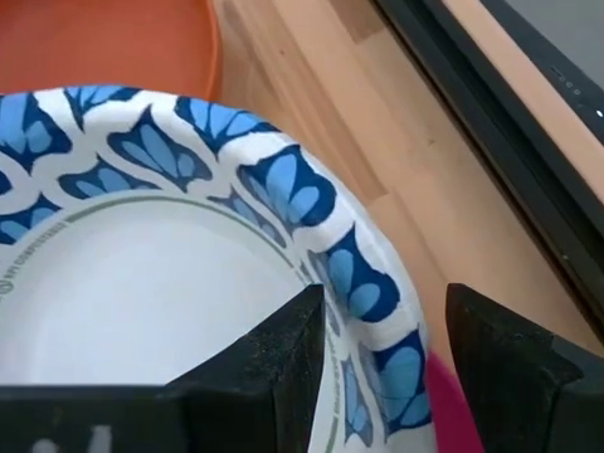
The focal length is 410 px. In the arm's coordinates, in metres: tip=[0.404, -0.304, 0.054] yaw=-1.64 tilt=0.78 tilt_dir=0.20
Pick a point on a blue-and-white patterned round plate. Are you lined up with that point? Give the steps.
Blue-and-white patterned round plate: at (149, 214)
Spot straight below the gripper: (391, 296)
Error right in the image ≈ -0.082 m
Error up in the image ≈ 0.031 m
Image right, in the arm's axes = (cos(yaw), sin(yaw)) = (cos(-1.64), sin(-1.64)) = (-0.069, -0.998)
Image up, in the arm's axes = (-sin(yaw), cos(yaw)) = (0.998, -0.069)
Move = error right × image right + error up × image up = -0.082 × (-0.069, -0.998) + 0.031 × (0.998, -0.069) = (0.037, 0.080) m
Goal = tip + move = (0.404, -0.304) + (0.037, 0.080) = (0.441, -0.224) m
Distance to move = √(0.037² + 0.080²) = 0.088 m
Lined up (within 0.02 m)? 0.088 ≥ 0.02, so no
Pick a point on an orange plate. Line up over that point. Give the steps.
Orange plate: at (32, 44)
Spot straight below the gripper: (391, 296)
Error right in the image ≈ -0.211 m
Error up in the image ≈ 0.163 m
Image right, in the arm's axes = (cos(yaw), sin(yaw)) = (cos(-1.64), sin(-1.64)) = (-0.069, -0.998)
Image up, in the arm's axes = (-sin(yaw), cos(yaw)) = (0.998, -0.069)
Move = error right × image right + error up × image up = -0.211 × (-0.069, -0.998) + 0.163 × (0.998, -0.069) = (0.177, 0.199) m
Goal = tip + move = (0.404, -0.304) + (0.177, 0.199) = (0.581, -0.105) m
Distance to move = √(0.177² + 0.199²) = 0.266 m
Lined up before the move (within 0.02 m)? 0.266 ≥ 0.02, so no
